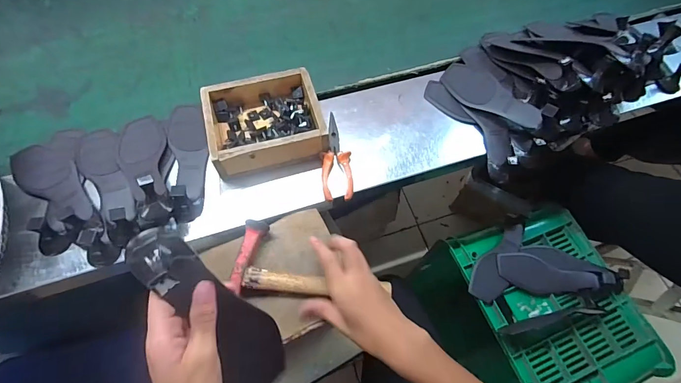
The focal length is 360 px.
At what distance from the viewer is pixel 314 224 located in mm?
518

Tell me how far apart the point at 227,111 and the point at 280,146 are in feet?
0.42

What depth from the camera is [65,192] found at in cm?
56.0

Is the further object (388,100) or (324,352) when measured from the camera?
(388,100)

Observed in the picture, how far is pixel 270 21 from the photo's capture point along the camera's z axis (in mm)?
754

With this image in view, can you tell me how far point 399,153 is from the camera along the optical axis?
61.9cm

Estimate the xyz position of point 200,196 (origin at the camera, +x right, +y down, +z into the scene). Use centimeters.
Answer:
(-21.8, 0.8, 56.8)

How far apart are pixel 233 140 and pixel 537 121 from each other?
0.50 metres

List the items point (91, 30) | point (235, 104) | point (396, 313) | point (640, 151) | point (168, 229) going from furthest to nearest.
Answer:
point (640, 151), point (91, 30), point (235, 104), point (168, 229), point (396, 313)

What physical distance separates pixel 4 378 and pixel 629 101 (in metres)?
1.60

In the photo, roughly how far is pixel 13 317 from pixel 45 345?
11.7 centimetres

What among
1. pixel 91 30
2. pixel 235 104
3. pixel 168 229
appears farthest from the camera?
pixel 91 30

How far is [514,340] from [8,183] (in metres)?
0.90

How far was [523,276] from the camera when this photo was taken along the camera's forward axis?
75.0 centimetres

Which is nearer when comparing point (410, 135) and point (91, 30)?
point (410, 135)

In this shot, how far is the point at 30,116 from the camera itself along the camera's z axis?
0.64 metres

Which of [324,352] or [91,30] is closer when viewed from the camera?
[324,352]

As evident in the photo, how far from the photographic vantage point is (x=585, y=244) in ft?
2.59

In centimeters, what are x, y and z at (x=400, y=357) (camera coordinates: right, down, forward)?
(6.8, 18.8, 40.6)

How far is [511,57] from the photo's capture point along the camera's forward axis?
681 mm

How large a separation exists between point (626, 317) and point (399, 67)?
694 millimetres

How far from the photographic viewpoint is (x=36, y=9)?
2.623ft

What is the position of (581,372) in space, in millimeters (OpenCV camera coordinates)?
(461, 347, 680)
